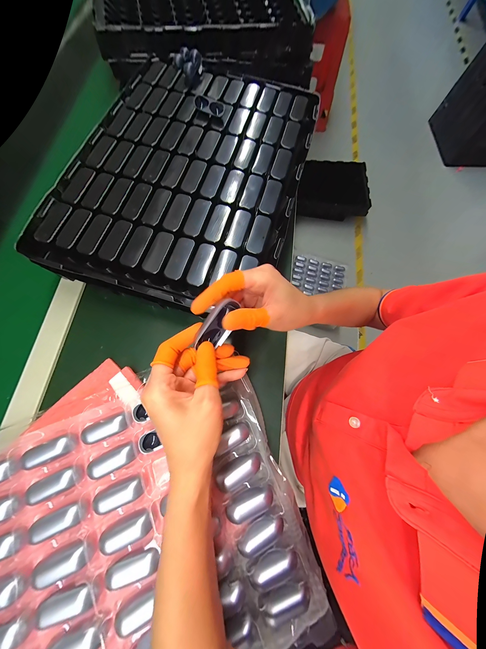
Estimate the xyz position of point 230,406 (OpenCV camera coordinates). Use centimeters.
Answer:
(-1.7, 11.0, 27.6)

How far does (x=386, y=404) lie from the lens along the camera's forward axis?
0.228 m

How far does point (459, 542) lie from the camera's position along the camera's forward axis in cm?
12.3

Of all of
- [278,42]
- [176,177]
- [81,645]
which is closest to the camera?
[81,645]

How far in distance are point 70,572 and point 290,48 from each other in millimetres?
956

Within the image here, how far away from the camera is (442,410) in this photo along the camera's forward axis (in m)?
0.163

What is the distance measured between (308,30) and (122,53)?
0.403 m

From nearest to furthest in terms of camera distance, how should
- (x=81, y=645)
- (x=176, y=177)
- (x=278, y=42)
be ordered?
1. (x=81, y=645)
2. (x=176, y=177)
3. (x=278, y=42)

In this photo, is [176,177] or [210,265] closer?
[210,265]

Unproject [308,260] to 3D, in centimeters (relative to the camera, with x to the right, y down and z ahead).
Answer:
(34.6, -34.1, 109.4)

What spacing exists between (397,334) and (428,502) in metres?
0.169

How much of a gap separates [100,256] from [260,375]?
278 mm

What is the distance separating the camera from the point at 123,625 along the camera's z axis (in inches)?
8.18

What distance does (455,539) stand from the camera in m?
0.125

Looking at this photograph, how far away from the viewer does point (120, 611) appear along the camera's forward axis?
8.46 inches

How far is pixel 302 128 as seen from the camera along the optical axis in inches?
14.57

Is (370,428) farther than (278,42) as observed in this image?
No

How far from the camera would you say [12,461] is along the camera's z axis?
0.247 meters

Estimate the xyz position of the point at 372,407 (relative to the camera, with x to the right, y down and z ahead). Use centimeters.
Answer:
(14.7, 9.4, 23.4)

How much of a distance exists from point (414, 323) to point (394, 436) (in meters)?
0.132

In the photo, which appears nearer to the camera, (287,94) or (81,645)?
(81,645)

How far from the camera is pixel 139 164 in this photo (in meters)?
0.321
